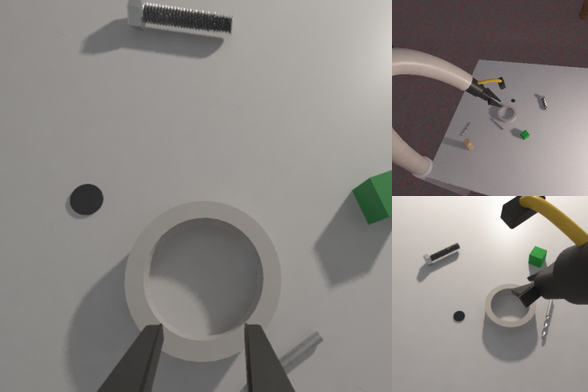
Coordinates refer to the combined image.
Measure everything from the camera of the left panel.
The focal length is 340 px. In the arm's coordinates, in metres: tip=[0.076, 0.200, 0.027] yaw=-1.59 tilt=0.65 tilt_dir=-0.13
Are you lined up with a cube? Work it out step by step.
Cube: pixel (387, 194)
Where the gripper would land if lowered straight down: (203, 314)
Offset right in the image ≈ 0.127 m
Offset up in the image ≈ 0.077 m
Image right, in the arm's axes = (cos(yaw), sin(yaw)) = (cos(-1.59), sin(-1.59)) = (-0.019, -1.000)
Image up, in the arm's axes = (-sin(yaw), cos(yaw)) = (1.000, -0.019)
Move = offset right * image right + offset up * image up = 0.127 * (-0.019, -1.000) + 0.077 * (1.000, -0.019) = (0.075, -0.128) m
New position = tip + move = (0.076, 0.200) + (0.075, -0.128) = (0.151, 0.072) m
Distance to move = sqrt(0.075^2 + (-0.128)^2) = 0.148 m
Lined up (within 0.02 m)? 0.148 >= 0.02, so no
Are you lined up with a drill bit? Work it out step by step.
Drill bit: pixel (297, 352)
Where the gripper would land if lowered straight down: (203, 314)
Offset right in the image ≈ 0.061 m
Offset up in the image ≈ -0.024 m
Image right, in the arm's axes = (cos(yaw), sin(yaw)) = (cos(-1.59), sin(-1.59)) = (-0.019, -1.000)
Image up, in the arm's axes = (-sin(yaw), cos(yaw)) = (1.000, -0.019)
Move = offset right * image right + offset up * image up = 0.061 * (-0.019, -1.000) + (-0.024) * (1.000, -0.019) = (-0.025, -0.061) m
New position = tip + move = (0.076, 0.200) + (-0.025, -0.061) = (0.051, 0.139) m
Distance to move = sqrt((-0.025)^2 + (-0.061)^2) = 0.066 m
Lined up (within 0.02 m)? 0.066 >= 0.02, so no
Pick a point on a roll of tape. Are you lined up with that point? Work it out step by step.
Roll of tape: pixel (152, 246)
Where the gripper would land if lowered straight down: (203, 314)
Offset right in the image ≈ -0.033 m
Offset up in the image ≈ 0.042 m
Image right, in the arm's axes = (cos(yaw), sin(yaw)) = (cos(-1.59), sin(-1.59)) = (-0.019, -1.000)
Image up, in the arm's axes = (-sin(yaw), cos(yaw)) = (1.000, -0.019)
Move = offset right * image right + offset up * image up = -0.033 * (-0.019, -1.000) + 0.042 * (1.000, -0.019) = (0.043, 0.032) m
New position = tip + move = (0.076, 0.200) + (0.043, 0.032) = (0.119, 0.232) m
Distance to move = sqrt(0.043^2 + 0.032^2) = 0.054 m
Lined up (within 0.02 m)? 0.054 >= 0.02, so no
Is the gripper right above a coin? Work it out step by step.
Coin: pixel (86, 199)
Where the gripper would land if lowered straight down: (203, 314)
Offset right in the image ≈ -0.086 m
Offset up in the image ≈ 0.079 m
Image right, in the arm's axes = (cos(yaw), sin(yaw)) = (cos(-1.59), sin(-1.59)) = (-0.019, -1.000)
Image up, in the arm's axes = (-sin(yaw), cos(yaw)) = (1.000, -0.019)
Move = offset right * image right + offset up * image up = -0.086 * (-0.019, -1.000) + 0.079 * (1.000, -0.019) = (0.081, 0.084) m
New position = tip + move = (0.076, 0.200) + (0.081, 0.084) = (0.157, 0.284) m
Distance to move = sqrt(0.081^2 + 0.084^2) = 0.117 m
Lined up (within 0.02 m)? 0.117 >= 0.02, so no
